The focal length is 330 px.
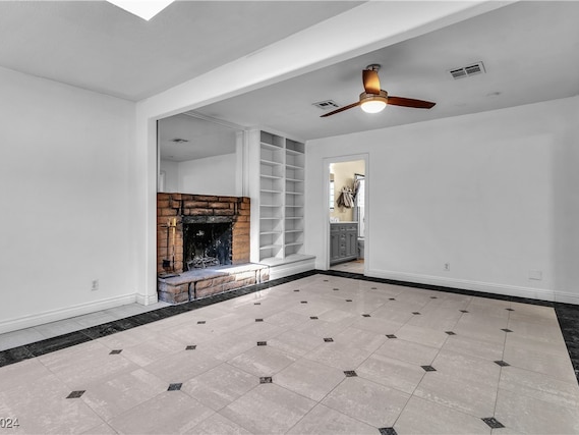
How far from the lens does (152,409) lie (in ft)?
6.57

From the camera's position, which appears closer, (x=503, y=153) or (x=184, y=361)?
(x=184, y=361)

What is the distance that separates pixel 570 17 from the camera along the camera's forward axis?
251 centimetres

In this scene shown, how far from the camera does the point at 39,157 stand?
3.47m

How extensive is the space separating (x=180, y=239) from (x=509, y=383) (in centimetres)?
415

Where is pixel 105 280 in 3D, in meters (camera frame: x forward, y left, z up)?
(4.06, 2.31, -0.79)

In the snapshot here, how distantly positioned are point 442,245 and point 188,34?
4665 mm

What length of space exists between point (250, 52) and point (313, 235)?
4382 mm

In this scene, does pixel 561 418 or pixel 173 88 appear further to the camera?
pixel 173 88

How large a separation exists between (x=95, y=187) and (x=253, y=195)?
2587 millimetres

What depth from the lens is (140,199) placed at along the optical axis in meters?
4.29

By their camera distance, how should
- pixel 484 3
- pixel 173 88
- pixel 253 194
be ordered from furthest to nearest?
pixel 253 194 → pixel 173 88 → pixel 484 3

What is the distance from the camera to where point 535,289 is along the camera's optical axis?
14.9 ft

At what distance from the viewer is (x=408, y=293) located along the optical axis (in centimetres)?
481

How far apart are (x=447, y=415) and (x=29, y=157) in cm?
435

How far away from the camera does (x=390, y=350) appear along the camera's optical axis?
284cm

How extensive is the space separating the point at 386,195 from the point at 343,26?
386 centimetres

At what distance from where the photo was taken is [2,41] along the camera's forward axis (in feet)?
8.95

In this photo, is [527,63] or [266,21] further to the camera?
[527,63]

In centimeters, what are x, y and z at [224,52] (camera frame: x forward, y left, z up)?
(299, 60, 152)

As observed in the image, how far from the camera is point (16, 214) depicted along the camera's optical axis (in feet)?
10.9

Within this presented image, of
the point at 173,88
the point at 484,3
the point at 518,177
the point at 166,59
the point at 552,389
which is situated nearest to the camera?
the point at 484,3

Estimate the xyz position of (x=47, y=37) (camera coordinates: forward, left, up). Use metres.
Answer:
(2.68, 2.00, 1.49)
